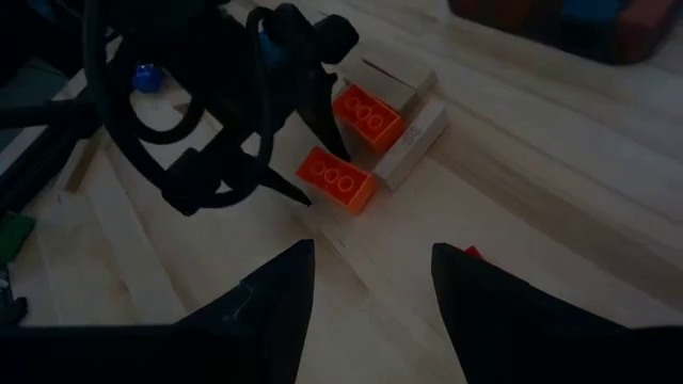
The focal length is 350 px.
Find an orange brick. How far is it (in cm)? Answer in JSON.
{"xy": [347, 182], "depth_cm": 28.4}
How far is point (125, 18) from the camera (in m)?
0.15
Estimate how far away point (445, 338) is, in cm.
23.1
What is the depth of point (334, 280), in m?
0.28
